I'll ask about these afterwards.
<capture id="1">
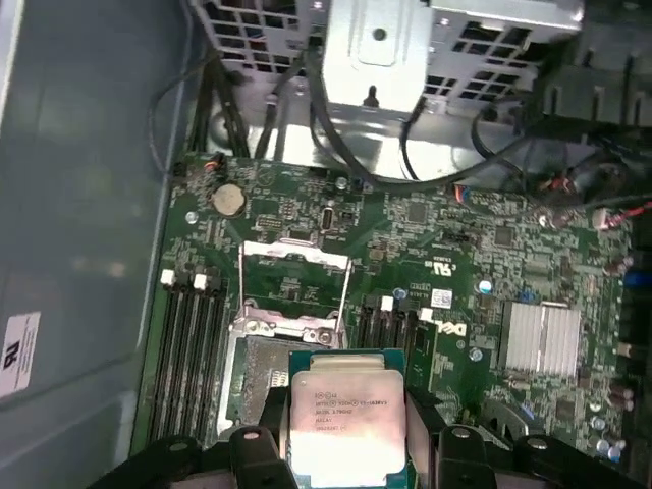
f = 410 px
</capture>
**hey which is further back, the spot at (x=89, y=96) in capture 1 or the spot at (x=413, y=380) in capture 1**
spot at (x=413, y=380) in capture 1

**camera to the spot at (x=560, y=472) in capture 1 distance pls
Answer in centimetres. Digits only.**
9.7

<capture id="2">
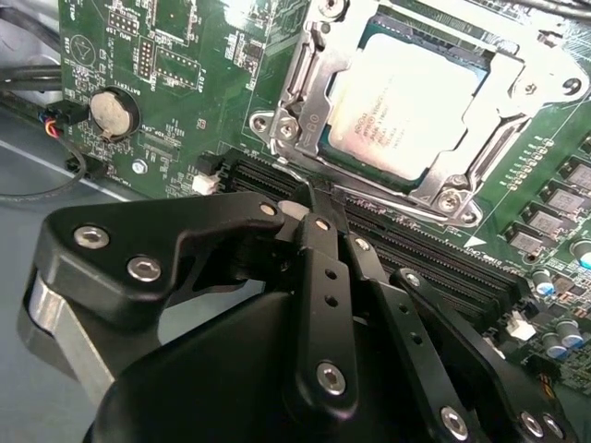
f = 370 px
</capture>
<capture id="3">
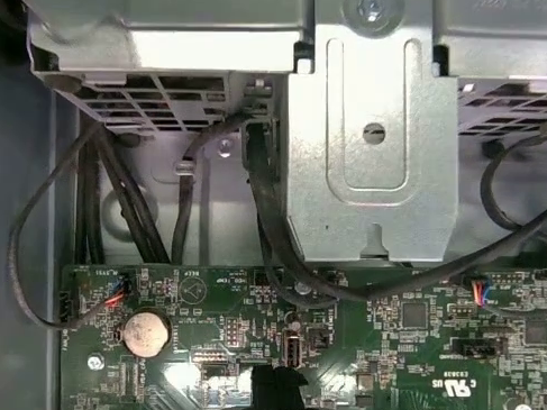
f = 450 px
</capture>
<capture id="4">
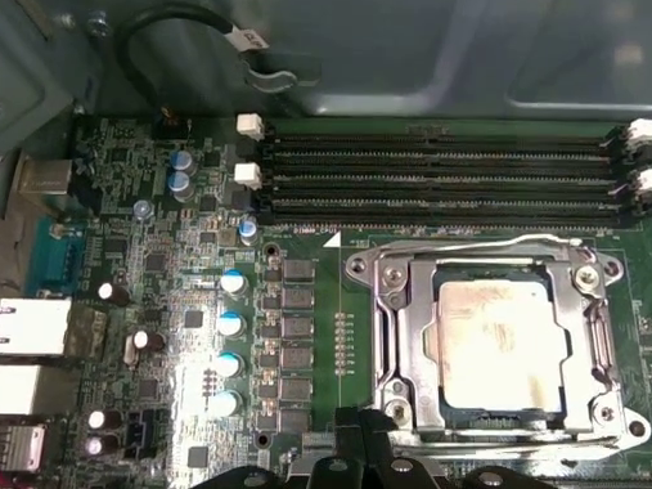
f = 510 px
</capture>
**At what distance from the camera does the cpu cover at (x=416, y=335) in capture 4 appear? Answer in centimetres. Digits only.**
17.6

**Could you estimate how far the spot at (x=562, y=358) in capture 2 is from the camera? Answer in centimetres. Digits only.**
17.4

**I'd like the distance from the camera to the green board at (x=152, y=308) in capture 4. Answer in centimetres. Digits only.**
18.5

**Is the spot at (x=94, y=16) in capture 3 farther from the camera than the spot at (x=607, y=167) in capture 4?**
No.

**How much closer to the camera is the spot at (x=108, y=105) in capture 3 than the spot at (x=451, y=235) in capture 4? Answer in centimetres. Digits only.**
3.0

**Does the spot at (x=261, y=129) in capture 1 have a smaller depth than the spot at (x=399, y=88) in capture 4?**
No.

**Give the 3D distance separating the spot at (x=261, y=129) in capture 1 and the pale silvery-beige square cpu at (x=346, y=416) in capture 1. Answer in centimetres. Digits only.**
20.7

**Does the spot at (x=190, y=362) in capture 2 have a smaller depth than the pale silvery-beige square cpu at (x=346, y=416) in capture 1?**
Yes.

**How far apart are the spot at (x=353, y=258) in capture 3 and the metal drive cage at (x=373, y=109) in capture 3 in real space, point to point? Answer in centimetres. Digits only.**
4.2

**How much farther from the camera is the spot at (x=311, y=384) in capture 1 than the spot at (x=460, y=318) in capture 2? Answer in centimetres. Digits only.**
4.8

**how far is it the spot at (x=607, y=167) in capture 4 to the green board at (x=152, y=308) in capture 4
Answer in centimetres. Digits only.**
18.0

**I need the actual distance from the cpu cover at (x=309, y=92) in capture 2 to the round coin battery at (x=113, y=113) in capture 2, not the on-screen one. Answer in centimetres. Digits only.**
9.1

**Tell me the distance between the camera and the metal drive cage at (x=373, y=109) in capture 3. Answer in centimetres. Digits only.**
12.7

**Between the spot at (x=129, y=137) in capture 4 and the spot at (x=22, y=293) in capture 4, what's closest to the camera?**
spot at (x=22, y=293) in capture 4

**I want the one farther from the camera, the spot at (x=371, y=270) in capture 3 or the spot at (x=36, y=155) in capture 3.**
spot at (x=371, y=270) in capture 3

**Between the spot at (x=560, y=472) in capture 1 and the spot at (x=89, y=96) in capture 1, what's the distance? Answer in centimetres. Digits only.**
21.1

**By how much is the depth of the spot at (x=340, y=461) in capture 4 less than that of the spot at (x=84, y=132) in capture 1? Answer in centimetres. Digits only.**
5.2

